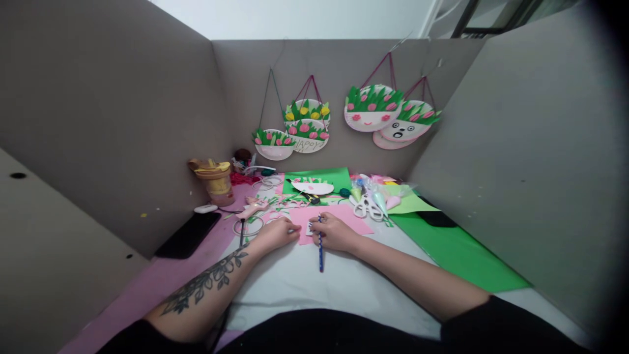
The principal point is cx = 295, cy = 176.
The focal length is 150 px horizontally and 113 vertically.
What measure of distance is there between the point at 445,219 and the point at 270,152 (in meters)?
0.684

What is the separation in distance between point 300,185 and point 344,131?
331mm

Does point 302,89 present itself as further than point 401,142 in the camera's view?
No

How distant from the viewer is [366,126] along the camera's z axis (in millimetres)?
551

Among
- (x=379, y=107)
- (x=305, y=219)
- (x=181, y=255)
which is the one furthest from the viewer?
(x=379, y=107)

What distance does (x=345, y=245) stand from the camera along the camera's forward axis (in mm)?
332

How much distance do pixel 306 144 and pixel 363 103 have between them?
0.261 m

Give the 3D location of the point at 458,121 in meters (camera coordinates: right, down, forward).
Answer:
(0.524, -0.235, 0.495)

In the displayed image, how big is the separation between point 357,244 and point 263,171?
54.6cm

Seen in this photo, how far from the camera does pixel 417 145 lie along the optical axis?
0.619 meters

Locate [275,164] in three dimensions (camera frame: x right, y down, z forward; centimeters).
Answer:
(-8.8, -7.8, 73.6)

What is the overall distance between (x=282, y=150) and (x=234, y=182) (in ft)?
0.889

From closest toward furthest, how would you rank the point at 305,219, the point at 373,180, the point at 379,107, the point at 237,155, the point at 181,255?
the point at 181,255 < the point at 305,219 < the point at 379,107 < the point at 373,180 < the point at 237,155

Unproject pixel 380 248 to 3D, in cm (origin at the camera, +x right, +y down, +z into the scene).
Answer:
(17.7, 19.6, 31.7)

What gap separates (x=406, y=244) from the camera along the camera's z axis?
0.393 meters

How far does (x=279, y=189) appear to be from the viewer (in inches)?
24.43

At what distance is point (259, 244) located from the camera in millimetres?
311

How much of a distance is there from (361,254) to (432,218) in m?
0.333

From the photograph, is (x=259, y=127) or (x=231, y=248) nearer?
(x=231, y=248)

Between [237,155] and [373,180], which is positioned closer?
[373,180]

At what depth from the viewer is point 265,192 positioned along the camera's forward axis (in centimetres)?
59.7

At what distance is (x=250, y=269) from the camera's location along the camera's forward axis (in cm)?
29.2

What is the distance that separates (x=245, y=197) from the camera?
1.848 ft
